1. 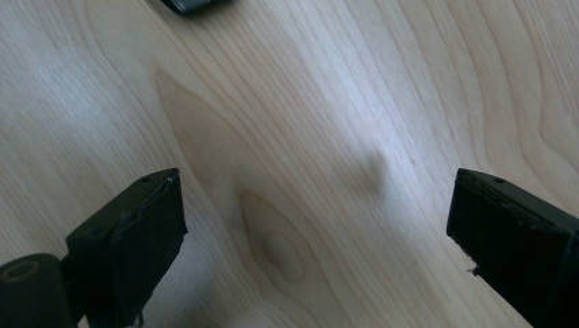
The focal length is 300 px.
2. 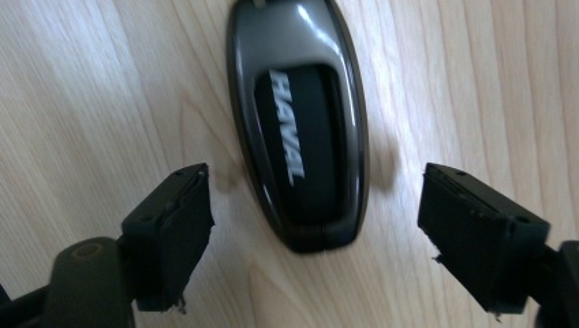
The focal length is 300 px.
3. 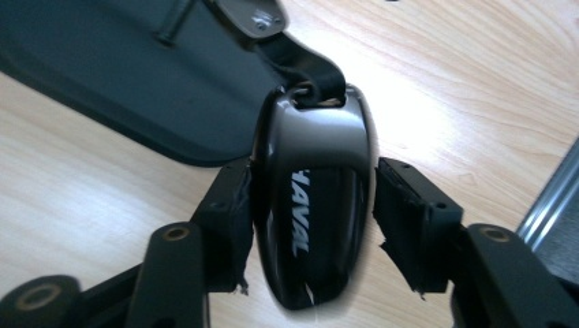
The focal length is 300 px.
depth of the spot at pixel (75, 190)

about 11.4 inches

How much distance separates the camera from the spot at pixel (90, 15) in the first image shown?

about 4.4 inches

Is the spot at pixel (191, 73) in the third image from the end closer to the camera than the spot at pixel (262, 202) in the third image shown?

no

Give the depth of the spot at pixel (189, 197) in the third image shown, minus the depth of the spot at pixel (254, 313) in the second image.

6.4 inches

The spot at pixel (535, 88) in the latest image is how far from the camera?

about 11.6 inches

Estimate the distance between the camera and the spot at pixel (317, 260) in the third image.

about 3.8 inches

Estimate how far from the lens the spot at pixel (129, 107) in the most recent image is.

about 11.0 inches

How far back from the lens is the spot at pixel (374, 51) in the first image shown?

about 4.7 inches

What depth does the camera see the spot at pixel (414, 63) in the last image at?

about 11.3 inches

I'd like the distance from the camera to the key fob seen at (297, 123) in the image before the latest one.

about 4.0 inches

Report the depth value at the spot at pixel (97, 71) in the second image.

about 4.1 inches

